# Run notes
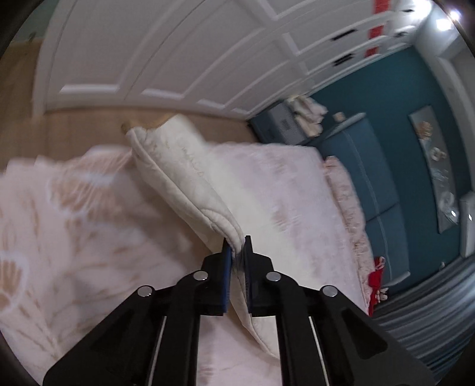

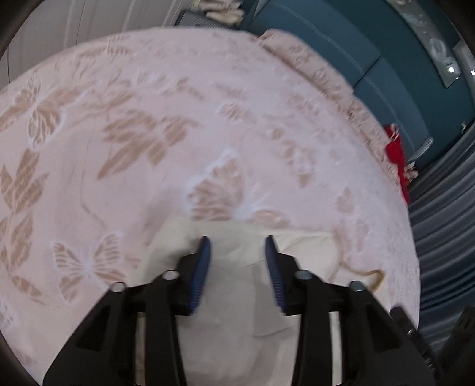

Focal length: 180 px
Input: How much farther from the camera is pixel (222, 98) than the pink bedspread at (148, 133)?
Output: 10.2 centimeters
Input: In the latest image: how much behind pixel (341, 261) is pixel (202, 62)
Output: 6.8 centimeters
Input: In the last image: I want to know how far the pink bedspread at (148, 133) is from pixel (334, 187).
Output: 32.8 centimeters
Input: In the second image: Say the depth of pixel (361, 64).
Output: 84.9 centimeters
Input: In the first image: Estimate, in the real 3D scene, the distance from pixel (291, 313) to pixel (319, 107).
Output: 183.0 centimeters
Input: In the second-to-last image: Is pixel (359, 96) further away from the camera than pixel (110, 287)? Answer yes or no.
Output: yes
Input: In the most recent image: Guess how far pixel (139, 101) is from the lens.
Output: 17.7 centimeters
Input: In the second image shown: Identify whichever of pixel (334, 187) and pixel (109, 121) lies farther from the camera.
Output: pixel (334, 187)
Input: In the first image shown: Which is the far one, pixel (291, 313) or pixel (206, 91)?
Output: pixel (206, 91)
